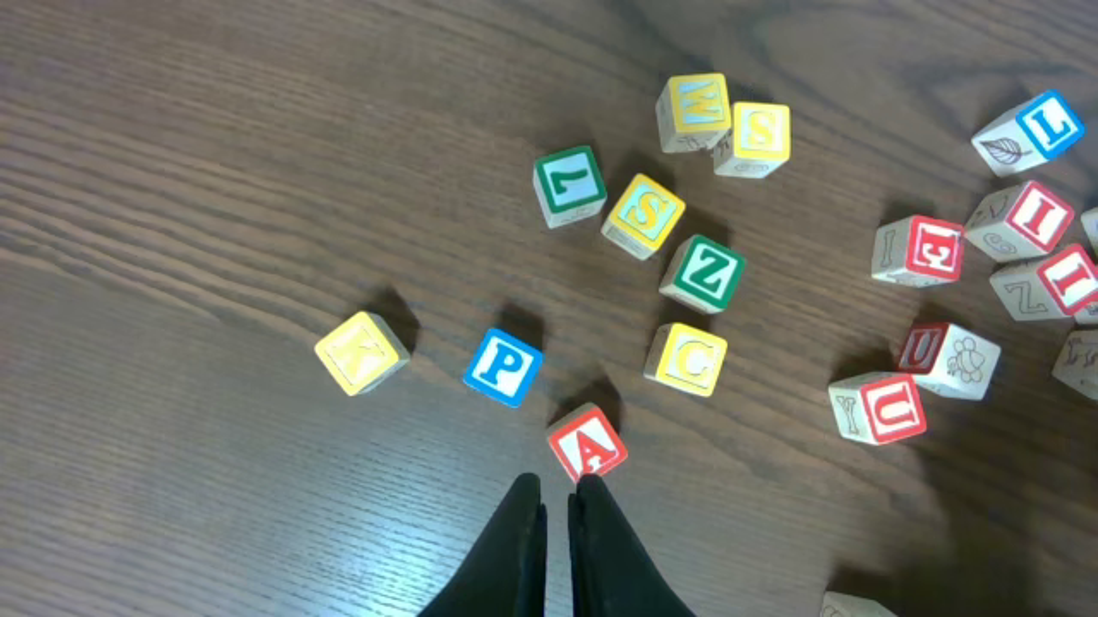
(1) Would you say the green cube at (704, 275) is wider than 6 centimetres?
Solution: Nope
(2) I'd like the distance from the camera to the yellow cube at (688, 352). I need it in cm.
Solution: 27.6 centimetres
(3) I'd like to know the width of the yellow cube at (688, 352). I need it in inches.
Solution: 1.4 inches
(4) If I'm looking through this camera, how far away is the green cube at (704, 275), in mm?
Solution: 280 millimetres
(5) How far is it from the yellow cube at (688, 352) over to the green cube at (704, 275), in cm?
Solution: 4.0 centimetres
